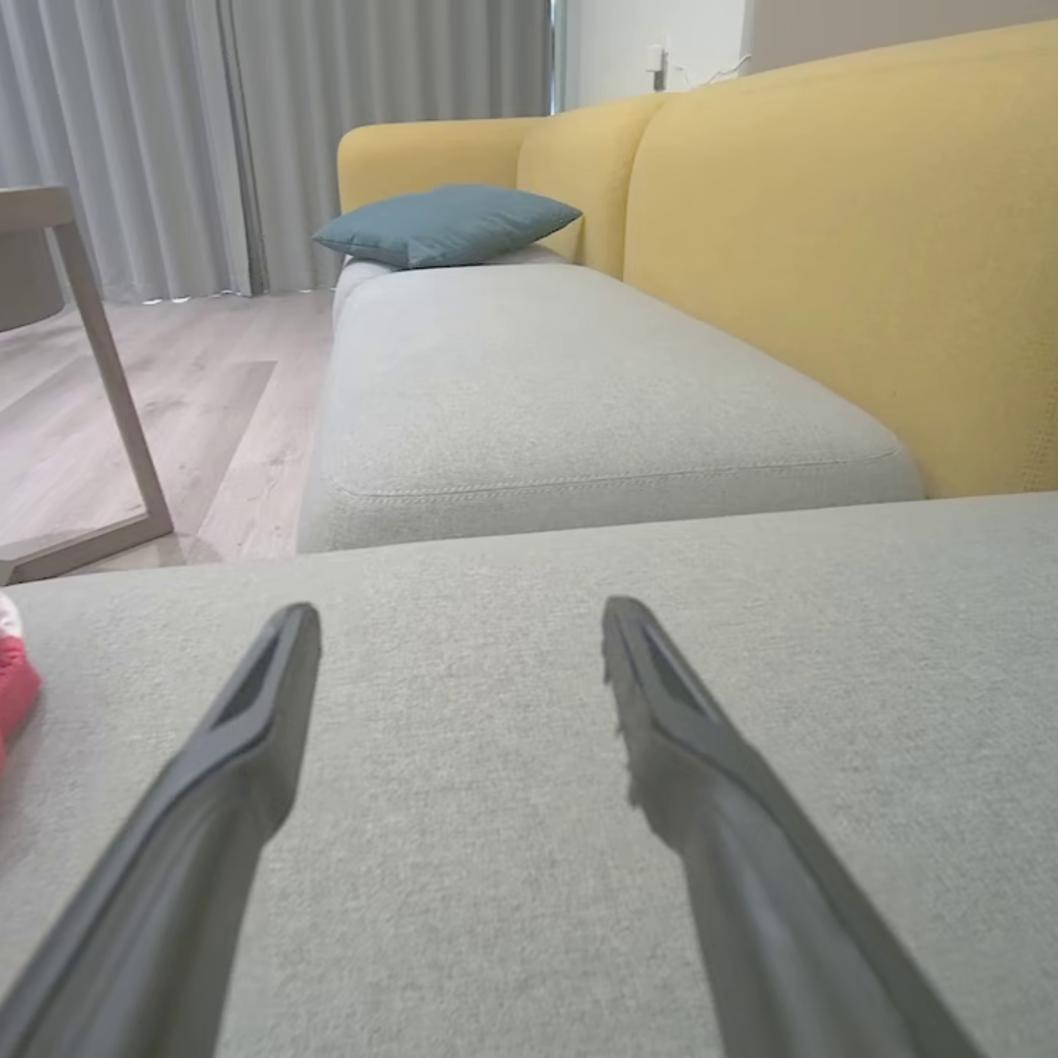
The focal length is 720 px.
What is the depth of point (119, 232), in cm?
336.6
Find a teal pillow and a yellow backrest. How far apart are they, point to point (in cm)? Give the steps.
Teal pillow: at (466, 222), depth ≈ 158.9 cm
Yellow backrest: at (1041, 225), depth ≈ 54.2 cm
Offset across the image ≈ 65.5 cm
Depth offset = 158.9 − 54.2 = 104.7 cm
Distance = √(offset across the image² + depth offset²) = √(65.5² + 104.7²) = 123.5 cm
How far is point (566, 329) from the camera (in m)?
0.910
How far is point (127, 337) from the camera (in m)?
2.777
